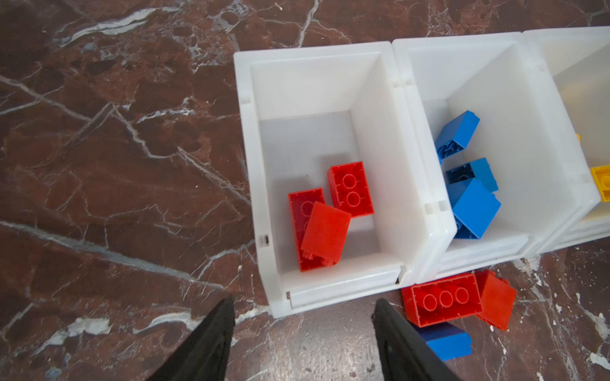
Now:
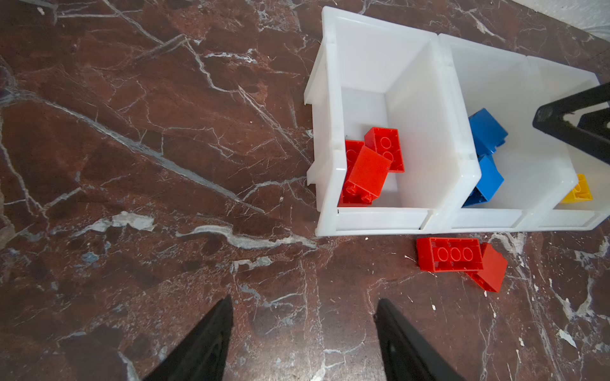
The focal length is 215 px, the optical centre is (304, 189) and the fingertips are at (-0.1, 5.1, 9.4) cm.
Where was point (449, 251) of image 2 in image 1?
[438, 297]
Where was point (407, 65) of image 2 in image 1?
[362, 81]
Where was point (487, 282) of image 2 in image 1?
[489, 320]
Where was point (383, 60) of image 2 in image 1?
[330, 85]
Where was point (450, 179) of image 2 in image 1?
[419, 235]
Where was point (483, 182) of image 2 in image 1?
[472, 215]
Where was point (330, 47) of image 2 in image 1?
[245, 108]
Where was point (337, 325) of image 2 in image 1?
out of view
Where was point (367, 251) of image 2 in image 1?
[342, 309]
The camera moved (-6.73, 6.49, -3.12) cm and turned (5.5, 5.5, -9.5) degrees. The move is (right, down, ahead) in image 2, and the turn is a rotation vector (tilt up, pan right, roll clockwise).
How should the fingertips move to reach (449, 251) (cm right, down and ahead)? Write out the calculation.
Match in image 1: (438, 297)
Lens distortion: small
Without the rotation = (438, 297) rotated by (-5.5, -5.5, 9.5) degrees = (397, 337)
Disparity in y = 337 - 251 = 86 px
Pixels from centre = 337 - 189 = 148 px
Depth = (focal length * move down - pixels from centre * move ahead) / disparity = (215 * 6.49 - 148 * (-3.12)) / 86 = (1395.35 - (-461.76)) / 86 = 1857.11 / 86 = 21.6 cm
Right of the camera ~ 14.6 cm
Down from the camera ~ 5.9 cm
Offset = (right, down, depth) - fingertips = (14.6, 5.9, 21.6) - (-0.1, 5.1, 9.4) = (14.7, 0.8, 12.2) cm
Would closing now pinch that exact spot? no
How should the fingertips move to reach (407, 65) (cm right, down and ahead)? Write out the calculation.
Match in image 1: (362, 81)
Lens distortion: small
Without the rotation = (362, 81) rotated by (-5.5, -5.5, 9.5) degrees = (353, 116)
Disparity in x = 353 - 407 = -54 px
Pixels from centre = 353 - 304 = 49 px
Depth = (focal length * move right - pixels from centre * move ahead) / disparity = (215 * (-6.73) - 49 * (-3.12)) / (-54) = (-1446.95 - (-152.88)) / (-54) = -1294.07 / (-54) = 24.0 cm
Right of the camera ~ 11.6 cm
Down from the camera ~ -12.9 cm
Offset = (right, down, depth) - fingertips = (11.6, -12.9, 24.0) - (-0.1, 5.1, 9.4) = (11.7, -18.0, 14.6) cm
Would closing now pinch that exact spot? no
